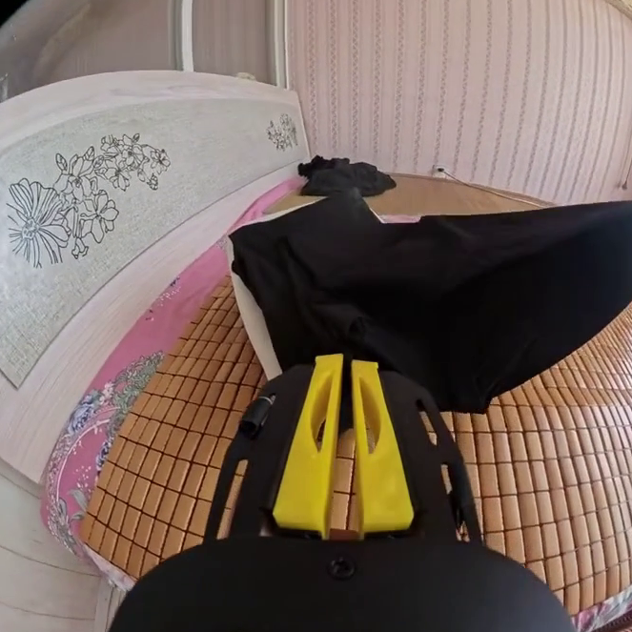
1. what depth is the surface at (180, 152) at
0.644 metres
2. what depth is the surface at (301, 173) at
1.610 metres
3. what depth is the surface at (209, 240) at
0.821 metres
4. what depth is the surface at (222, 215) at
0.885 metres
